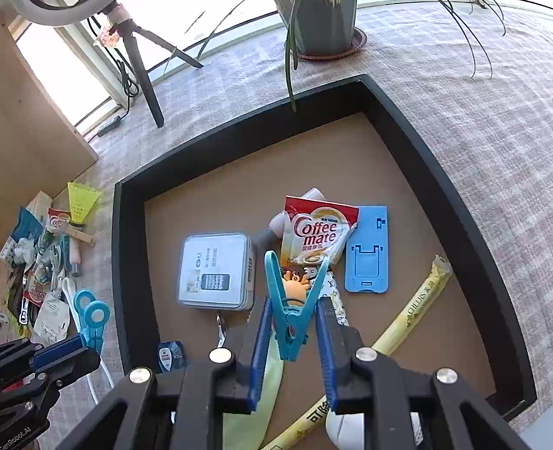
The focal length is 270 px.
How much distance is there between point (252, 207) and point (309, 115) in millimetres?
120

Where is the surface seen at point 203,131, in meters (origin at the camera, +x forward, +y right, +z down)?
(0.347, -0.101, -0.128)

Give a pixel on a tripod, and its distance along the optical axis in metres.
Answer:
(136, 58), 0.310 metres

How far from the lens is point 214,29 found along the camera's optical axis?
16.39 inches

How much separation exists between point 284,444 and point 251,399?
0.534 ft

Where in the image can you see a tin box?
[216,271]

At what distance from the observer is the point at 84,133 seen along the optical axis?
0.474m

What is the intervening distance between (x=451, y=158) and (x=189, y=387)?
297 millimetres

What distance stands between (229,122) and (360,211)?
16.4cm

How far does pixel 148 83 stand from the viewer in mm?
342

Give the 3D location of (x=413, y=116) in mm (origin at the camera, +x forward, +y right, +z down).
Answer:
(269, 158, -130)

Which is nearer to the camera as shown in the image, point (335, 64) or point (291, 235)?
point (291, 235)

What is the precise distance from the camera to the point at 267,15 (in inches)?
16.79

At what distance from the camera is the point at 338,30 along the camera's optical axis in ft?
0.983

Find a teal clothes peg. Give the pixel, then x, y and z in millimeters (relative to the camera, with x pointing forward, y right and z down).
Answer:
(291, 330), at (118, 7, 48)

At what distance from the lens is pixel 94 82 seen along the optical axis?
1.337ft

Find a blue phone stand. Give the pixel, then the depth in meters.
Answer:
[367, 255], 0.216 meters

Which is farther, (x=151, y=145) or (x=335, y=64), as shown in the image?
(x=151, y=145)

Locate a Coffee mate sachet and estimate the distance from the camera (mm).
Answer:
(319, 235), 224 mm

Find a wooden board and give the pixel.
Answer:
(8, 139)

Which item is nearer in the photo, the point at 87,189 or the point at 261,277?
the point at 261,277

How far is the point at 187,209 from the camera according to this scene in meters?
0.298

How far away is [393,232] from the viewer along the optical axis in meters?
0.225
